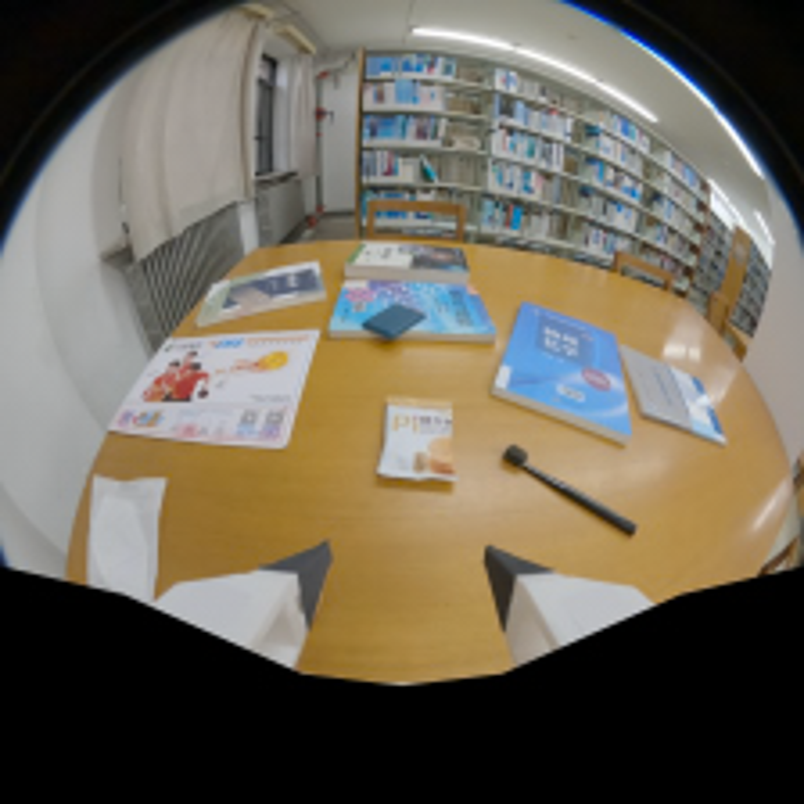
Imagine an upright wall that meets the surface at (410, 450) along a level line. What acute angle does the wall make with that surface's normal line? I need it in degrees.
approx. 2 degrees

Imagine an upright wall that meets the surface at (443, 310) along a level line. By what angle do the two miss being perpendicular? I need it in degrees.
approx. 1 degree

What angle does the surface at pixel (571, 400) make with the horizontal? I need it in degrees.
approx. 0 degrees

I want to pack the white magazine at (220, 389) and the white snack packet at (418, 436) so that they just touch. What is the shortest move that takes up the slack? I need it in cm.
approx. 10.4cm

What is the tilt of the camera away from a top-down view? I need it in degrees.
approx. 44 degrees

